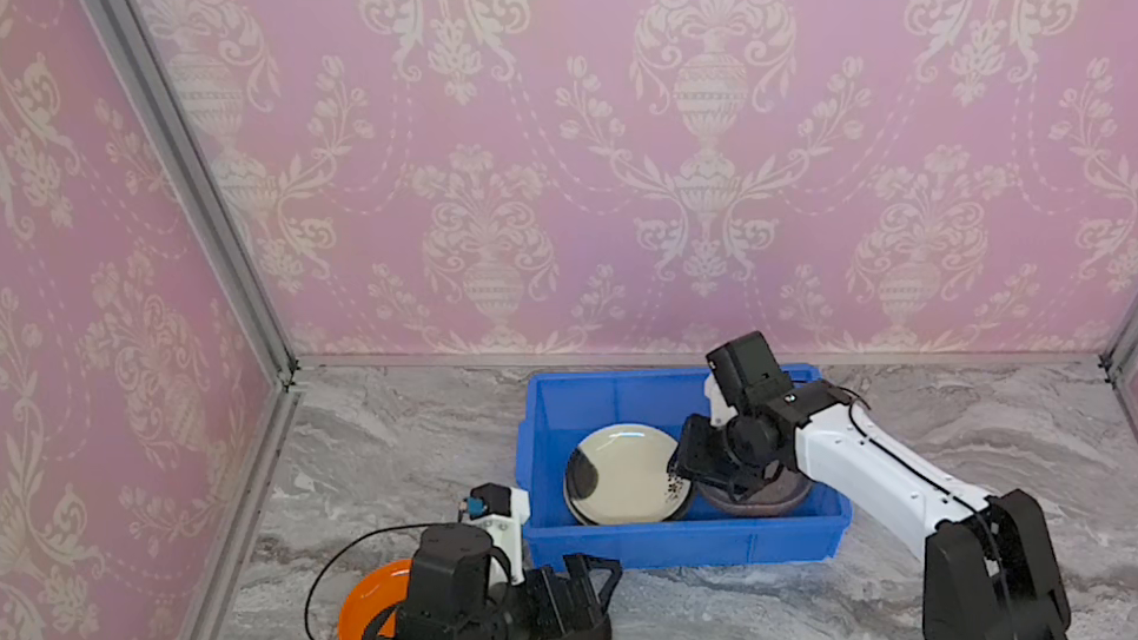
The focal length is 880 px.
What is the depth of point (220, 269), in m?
1.11
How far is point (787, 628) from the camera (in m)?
0.98
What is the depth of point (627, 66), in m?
0.95
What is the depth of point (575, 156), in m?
1.02
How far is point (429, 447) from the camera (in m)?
1.15
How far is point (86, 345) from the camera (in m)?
0.87
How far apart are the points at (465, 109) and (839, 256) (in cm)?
49.5
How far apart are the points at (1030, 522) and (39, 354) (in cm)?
85.8
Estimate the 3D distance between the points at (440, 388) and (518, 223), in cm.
26.1
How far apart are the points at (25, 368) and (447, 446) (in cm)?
47.2
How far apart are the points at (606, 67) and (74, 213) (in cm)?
54.9
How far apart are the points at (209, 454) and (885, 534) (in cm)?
84.3
